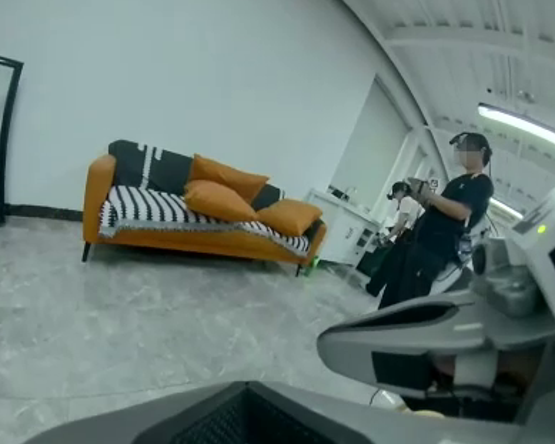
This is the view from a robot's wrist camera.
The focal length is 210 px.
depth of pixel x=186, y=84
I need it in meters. 1.412 m
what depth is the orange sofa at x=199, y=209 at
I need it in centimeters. 106.2 cm
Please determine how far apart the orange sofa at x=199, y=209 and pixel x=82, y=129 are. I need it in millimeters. 1051 mm
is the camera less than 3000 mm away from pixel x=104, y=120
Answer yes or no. yes
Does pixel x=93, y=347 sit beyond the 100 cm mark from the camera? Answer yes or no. no
